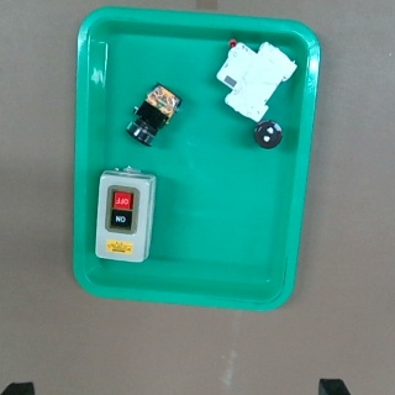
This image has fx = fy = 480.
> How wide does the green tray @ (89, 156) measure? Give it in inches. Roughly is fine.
Around 10 inches across.
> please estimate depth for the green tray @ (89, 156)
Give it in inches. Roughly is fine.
Roughly 21 inches from the viewpoint.
